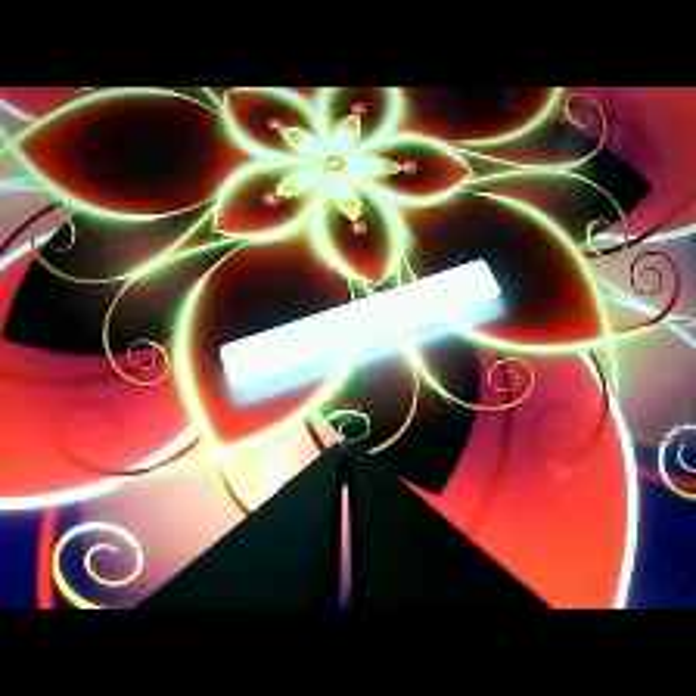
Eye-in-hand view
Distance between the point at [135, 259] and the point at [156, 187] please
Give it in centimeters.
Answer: Approximately 2.5 centimeters
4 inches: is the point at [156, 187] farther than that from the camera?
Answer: Yes
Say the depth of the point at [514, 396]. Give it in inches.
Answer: Approximately 8.5 inches
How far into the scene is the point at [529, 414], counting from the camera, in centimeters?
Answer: Approximately 21.5 centimeters
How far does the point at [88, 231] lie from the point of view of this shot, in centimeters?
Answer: Approximately 22.6 centimeters
